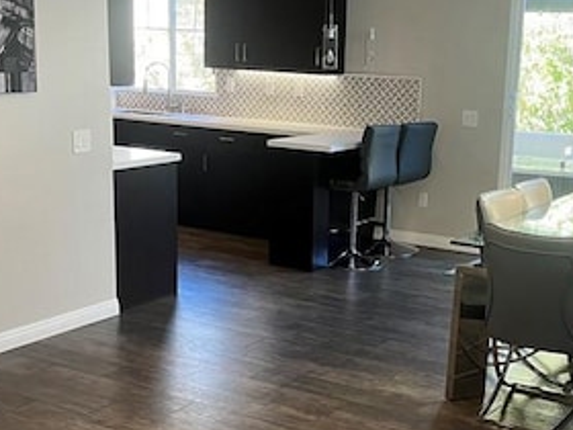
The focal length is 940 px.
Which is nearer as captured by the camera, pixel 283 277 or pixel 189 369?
pixel 189 369

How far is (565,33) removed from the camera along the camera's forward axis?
6815 millimetres

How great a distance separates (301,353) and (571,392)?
1388 millimetres

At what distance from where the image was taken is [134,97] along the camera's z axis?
9.07m

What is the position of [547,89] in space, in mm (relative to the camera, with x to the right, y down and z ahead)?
(1927, -924, 6941)

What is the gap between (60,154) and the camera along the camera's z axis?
5.06 metres

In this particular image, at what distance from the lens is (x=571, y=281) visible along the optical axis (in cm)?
369

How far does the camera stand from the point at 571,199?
5344mm

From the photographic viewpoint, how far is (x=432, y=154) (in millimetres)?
7376

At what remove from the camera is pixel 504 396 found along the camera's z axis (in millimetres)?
4362

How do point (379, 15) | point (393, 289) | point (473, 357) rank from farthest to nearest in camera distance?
point (379, 15), point (393, 289), point (473, 357)

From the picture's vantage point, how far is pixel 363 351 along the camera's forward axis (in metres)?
4.98

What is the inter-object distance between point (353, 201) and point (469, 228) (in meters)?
1.11

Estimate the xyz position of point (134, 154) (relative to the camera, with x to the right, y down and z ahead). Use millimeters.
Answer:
(-916, -359, 5780)

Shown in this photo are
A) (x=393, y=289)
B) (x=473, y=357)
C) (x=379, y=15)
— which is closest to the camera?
(x=473, y=357)

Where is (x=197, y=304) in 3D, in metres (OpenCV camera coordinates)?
(-0.54, 0.55, 5.81)

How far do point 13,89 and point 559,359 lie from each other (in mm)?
3117

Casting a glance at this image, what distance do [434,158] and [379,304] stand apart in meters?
1.91

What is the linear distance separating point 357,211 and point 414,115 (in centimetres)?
109

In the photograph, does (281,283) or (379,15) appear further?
(379,15)

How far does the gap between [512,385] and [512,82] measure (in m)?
3.29

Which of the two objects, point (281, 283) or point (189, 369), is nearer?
point (189, 369)

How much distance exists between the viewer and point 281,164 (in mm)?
7155
